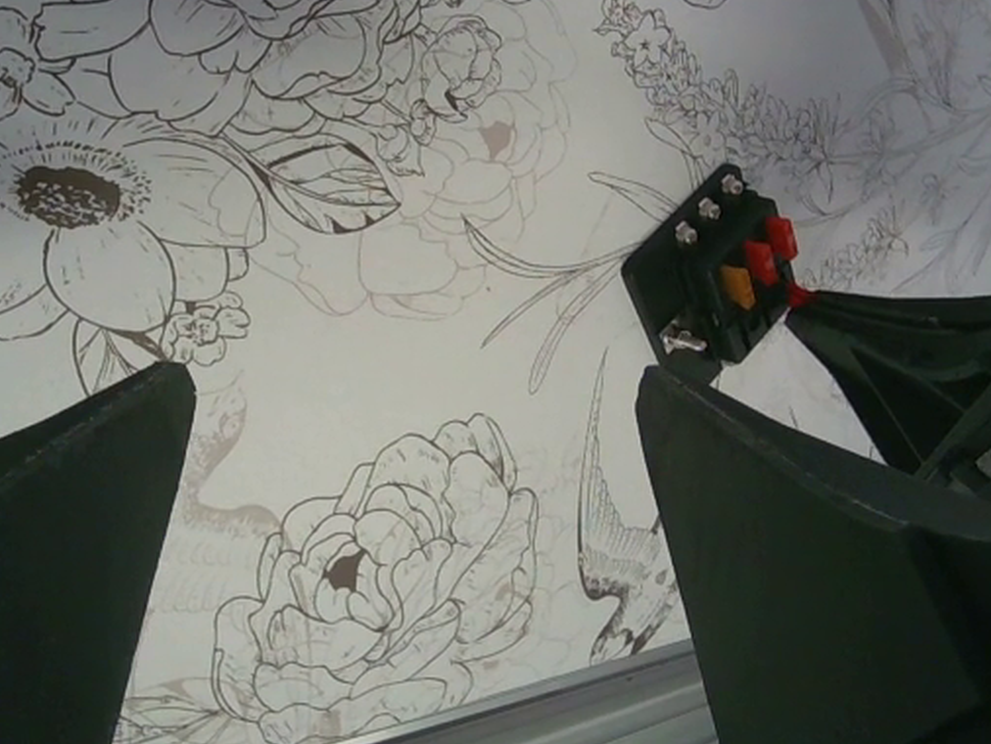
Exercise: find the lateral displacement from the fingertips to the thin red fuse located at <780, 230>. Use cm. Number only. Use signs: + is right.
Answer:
15.1
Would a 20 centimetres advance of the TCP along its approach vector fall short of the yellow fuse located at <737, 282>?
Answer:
No.
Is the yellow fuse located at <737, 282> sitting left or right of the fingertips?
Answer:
right
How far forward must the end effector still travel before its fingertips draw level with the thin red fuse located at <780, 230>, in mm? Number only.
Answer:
133
